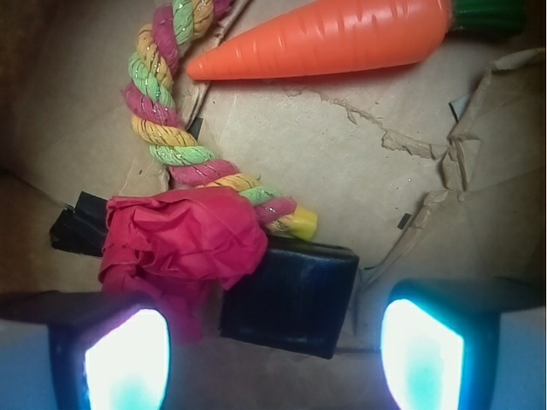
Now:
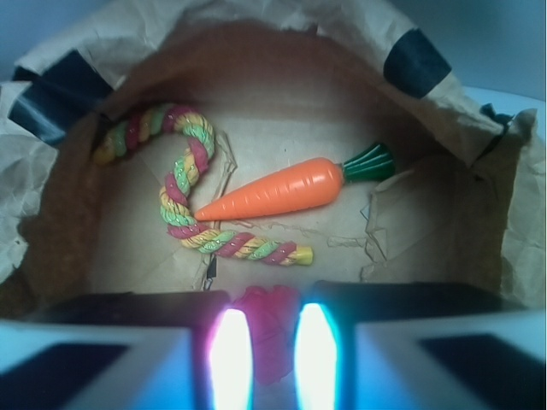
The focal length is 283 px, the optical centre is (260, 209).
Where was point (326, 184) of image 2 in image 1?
[426, 21]
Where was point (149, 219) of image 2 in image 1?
[115, 37]
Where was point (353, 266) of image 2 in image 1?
[410, 186]
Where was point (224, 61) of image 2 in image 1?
out of view
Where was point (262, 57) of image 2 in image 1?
out of view
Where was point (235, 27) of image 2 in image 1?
out of view
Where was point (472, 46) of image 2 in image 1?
out of view
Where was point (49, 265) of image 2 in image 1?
out of view
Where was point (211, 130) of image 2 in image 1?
out of view
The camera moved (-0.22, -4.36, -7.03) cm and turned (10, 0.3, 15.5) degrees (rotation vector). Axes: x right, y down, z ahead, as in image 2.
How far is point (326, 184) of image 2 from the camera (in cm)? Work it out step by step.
Match in image 1: (426, 21)
Lens distortion: too large to triangulate
Depth ≈ 16.7 cm
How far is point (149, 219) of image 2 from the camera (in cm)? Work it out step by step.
Match in image 1: (115, 37)
Lens distortion: too large to triangulate
Depth ≈ 20.2 cm
